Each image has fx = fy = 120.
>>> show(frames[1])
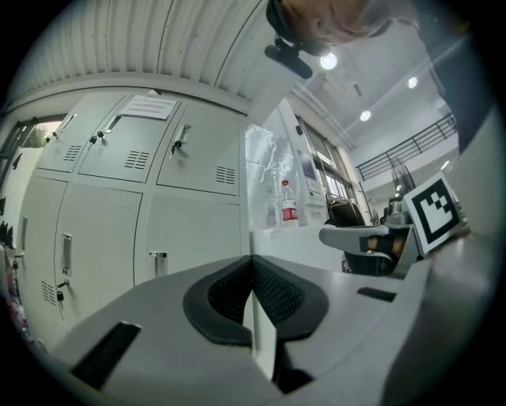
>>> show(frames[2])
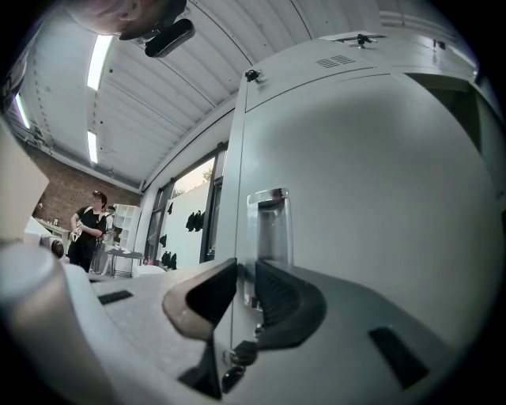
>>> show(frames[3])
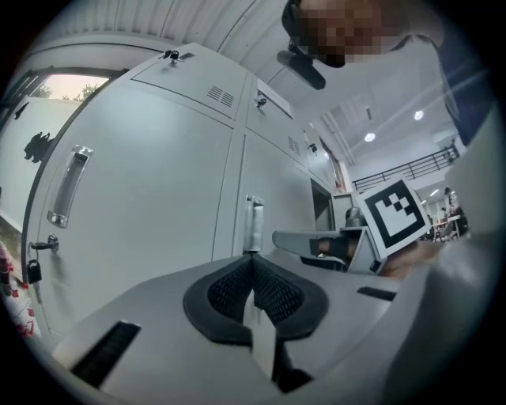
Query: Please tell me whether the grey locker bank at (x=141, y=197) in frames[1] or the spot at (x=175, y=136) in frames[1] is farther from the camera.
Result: spot at (x=175, y=136) in frames[1]
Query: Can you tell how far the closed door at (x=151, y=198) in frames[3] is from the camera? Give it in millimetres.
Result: 124
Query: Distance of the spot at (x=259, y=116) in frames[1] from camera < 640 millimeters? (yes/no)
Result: No.
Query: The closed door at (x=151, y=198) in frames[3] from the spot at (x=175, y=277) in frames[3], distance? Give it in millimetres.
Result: 111
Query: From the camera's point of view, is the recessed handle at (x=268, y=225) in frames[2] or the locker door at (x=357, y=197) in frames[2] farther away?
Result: recessed handle
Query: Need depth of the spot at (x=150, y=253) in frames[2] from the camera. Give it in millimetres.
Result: 2262
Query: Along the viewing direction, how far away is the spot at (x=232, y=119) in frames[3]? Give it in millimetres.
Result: 246
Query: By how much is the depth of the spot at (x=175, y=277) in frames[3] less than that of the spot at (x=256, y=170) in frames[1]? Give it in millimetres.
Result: 530
